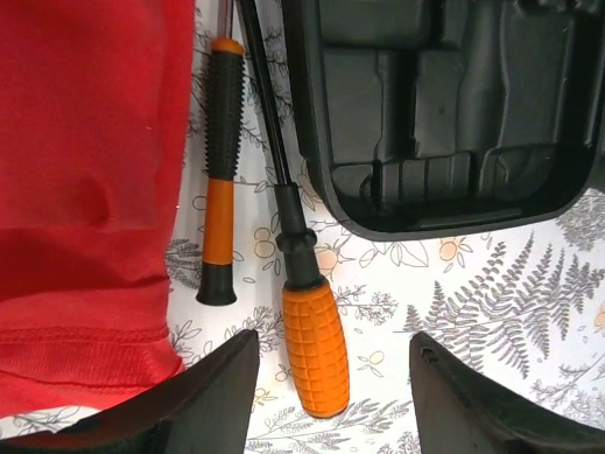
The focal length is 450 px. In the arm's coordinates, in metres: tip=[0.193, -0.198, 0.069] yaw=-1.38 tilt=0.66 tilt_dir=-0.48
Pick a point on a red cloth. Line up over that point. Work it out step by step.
Red cloth: pixel (79, 85)
Where the gripper would land: (288, 297)
Error right in the picture ≈ -0.060 m
Error up in the picture ≈ 0.077 m
Picture right, in the arm's axes = (cos(yaw), sin(yaw)) = (cos(-1.38), sin(-1.38)) = (0.190, -0.982)
Picture up, in the arm's axes = (-sin(yaw), cos(yaw)) = (0.982, 0.190)
Move = error right × picture right + error up × picture up = -0.060 × (0.190, -0.982) + 0.077 × (0.982, 0.190) = (0.064, 0.074) m
Target = tip + move = (0.193, -0.198) + (0.064, 0.074) = (0.257, -0.124) m
Distance to move = √(0.064² + 0.074²) = 0.098 m
Lined up already (within 0.02 m)? 0.098 ≥ 0.02, so no
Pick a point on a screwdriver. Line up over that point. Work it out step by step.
Screwdriver: pixel (225, 71)
Where the gripper would land: (288, 297)
Error right in the picture ≈ -0.016 m
Error up in the picture ≈ 0.084 m
Picture right, in the arm's axes = (cos(yaw), sin(yaw)) = (cos(-1.38), sin(-1.38)) = (0.190, -0.982)
Picture up, in the arm's axes = (-sin(yaw), cos(yaw)) = (0.982, 0.190)
Move = error right × picture right + error up × picture up = -0.016 × (0.190, -0.982) + 0.084 × (0.982, 0.190) = (0.079, 0.032) m
Target = tip + move = (0.193, -0.198) + (0.079, 0.032) = (0.272, -0.166) m
Distance to move = √(0.079² + 0.032²) = 0.085 m
Lined up already (within 0.02 m)? 0.085 ≥ 0.02, so no
